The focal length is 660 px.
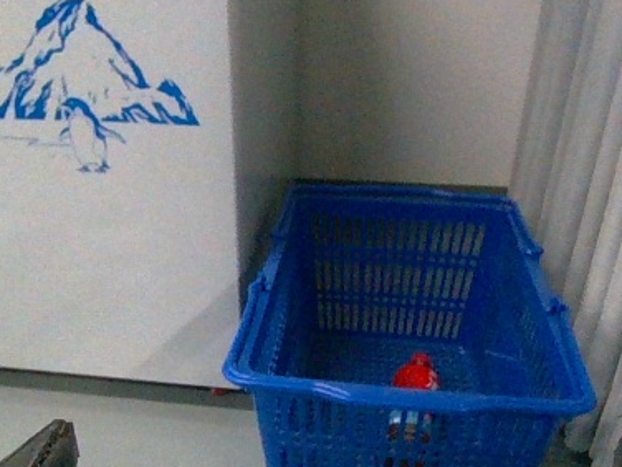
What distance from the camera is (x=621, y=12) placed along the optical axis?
0.763 meters

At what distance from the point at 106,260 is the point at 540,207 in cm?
64.8

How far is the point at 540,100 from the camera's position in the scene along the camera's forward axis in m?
0.974

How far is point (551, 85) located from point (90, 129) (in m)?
0.631

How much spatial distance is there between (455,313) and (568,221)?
215 millimetres

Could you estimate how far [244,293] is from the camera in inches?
31.36

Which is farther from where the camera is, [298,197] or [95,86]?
[298,197]

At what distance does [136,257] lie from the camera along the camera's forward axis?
76.6 centimetres

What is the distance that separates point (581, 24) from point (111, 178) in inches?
25.08

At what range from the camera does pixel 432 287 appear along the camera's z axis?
990 millimetres

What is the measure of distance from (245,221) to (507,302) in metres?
0.347

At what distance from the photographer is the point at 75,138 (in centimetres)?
70.7

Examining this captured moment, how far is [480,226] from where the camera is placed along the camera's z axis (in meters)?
0.943

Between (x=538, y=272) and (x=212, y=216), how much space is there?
37.2 centimetres

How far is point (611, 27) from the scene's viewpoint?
0.776 meters

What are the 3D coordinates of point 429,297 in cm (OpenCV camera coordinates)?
(17.8, 9.7, 99.5)

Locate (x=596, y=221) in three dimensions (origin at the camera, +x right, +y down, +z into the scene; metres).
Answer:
(0.343, -0.014, 0.807)

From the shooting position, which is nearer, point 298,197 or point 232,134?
point 232,134

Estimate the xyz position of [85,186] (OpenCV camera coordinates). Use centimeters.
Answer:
(-25.1, -5.2, 73.1)

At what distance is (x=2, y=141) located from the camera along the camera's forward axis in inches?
28.12
